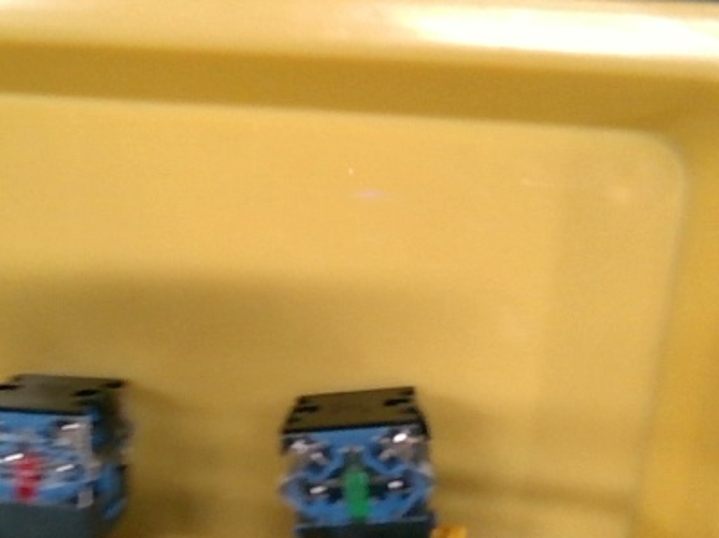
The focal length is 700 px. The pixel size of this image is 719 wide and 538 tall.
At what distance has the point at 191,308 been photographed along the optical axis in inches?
7.35

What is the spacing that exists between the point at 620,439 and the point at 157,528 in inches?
5.26

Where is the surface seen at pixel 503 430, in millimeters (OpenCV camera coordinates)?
(39, 45, 190)

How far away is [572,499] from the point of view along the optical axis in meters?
0.192

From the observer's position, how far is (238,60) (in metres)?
0.157

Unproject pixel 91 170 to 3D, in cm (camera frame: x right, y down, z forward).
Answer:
(-7.1, -2.6, 18.2)

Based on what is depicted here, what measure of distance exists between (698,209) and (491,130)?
0.178 feet

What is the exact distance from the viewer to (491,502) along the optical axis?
0.634ft

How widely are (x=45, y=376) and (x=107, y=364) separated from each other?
0.67 inches

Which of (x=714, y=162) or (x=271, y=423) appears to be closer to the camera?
(x=714, y=162)

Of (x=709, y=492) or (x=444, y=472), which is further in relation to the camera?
(x=444, y=472)

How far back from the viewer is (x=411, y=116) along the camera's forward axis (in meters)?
0.178

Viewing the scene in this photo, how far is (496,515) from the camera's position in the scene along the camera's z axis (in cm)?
19.4

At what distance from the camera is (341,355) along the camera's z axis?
0.188 m

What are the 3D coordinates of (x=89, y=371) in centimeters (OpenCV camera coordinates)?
(-7.6, 2.9, 19.0)

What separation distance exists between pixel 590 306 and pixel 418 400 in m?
0.051

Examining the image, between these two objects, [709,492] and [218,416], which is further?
[218,416]

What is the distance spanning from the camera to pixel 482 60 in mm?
153

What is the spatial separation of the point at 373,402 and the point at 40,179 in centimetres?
10.6

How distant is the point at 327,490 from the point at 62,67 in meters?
0.118

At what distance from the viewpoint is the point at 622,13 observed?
0.150m
